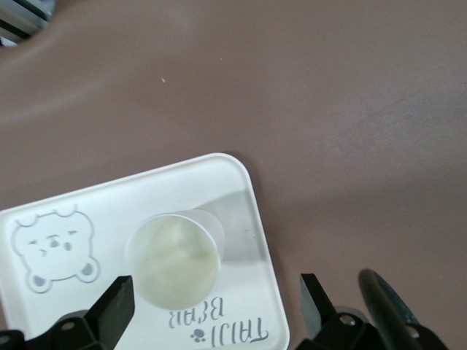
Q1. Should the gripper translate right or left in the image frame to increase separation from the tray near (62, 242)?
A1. right

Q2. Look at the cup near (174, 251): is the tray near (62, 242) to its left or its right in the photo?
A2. left

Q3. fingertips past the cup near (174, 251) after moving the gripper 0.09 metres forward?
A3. no

